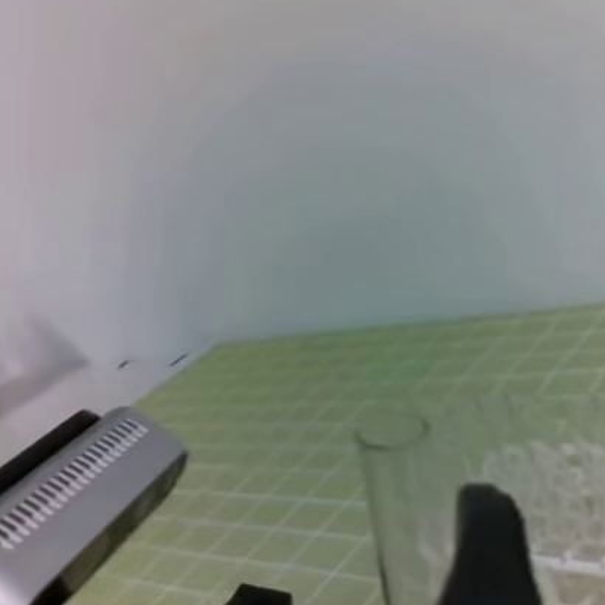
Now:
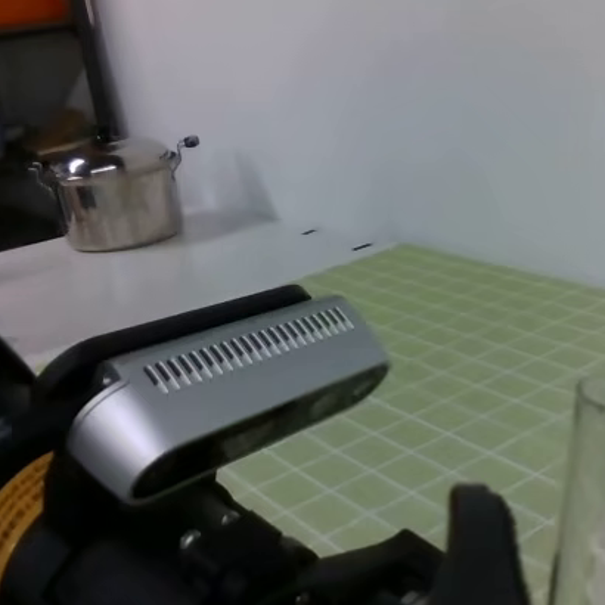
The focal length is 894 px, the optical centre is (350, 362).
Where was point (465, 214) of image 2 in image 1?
[262, 298]
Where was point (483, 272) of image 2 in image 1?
[295, 344]
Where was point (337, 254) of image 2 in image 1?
[155, 375]
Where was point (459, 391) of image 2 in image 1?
[305, 457]
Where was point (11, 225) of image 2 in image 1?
out of view
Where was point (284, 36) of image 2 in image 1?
[35, 190]
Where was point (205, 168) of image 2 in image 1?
[1, 341]
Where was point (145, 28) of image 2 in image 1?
out of view
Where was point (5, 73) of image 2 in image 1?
out of view
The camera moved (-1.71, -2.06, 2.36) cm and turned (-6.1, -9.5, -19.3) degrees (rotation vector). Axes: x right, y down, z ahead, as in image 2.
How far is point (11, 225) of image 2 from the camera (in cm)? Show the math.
Match in image 1: out of view, so can't triangulate
Estimated depth ≈ 223.1 cm
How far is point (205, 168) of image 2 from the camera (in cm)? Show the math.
Match in image 1: (1, 341)
Lens distortion: small
Without the rotation = (1, 341) rotated by (6.1, 9.5, 19.3) degrees = (197, 163)
Disparity in x = 197 - 205 = -8 px, too small to triangulate
Estimated depth ≈ 168.8 cm
